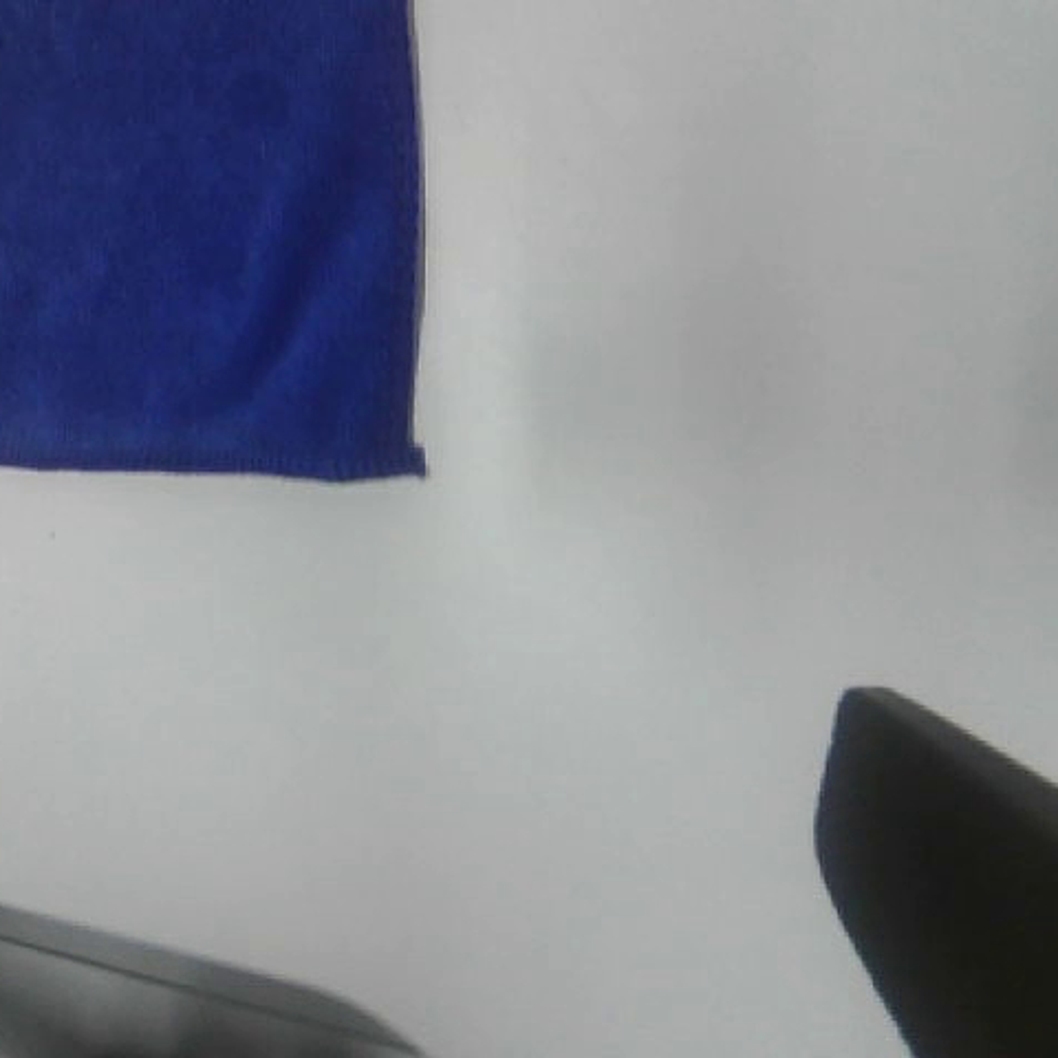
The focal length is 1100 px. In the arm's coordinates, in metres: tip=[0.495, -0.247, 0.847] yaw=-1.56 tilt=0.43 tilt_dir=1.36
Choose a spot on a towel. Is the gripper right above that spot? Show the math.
Towel: pixel (40, 221)
Spot straight below the gripper: (588, 534)
Offset right in the image ≈ -0.115 m
Offset up in the image ≈ 0.054 m
Image right, in the arm's axes = (cos(yaw), sin(yaw)) = (cos(-1.56), sin(-1.56)) = (0.011, -1.000)
Image up, in the arm's axes = (-sin(yaw), cos(yaw)) = (1.000, 0.011)
Move = offset right * image right + offset up * image up = -0.115 * (0.011, -1.000) + 0.054 * (1.000, 0.011) = (0.053, 0.116) m
New position = tip + move = (0.495, -0.247) + (0.053, 0.116) = (0.548, -0.131) m
Length of the move = sqrt(0.053^2 + 0.116^2) = 0.128 m
Lined up (within 0.02 m)? 0.128 >= 0.02, so no
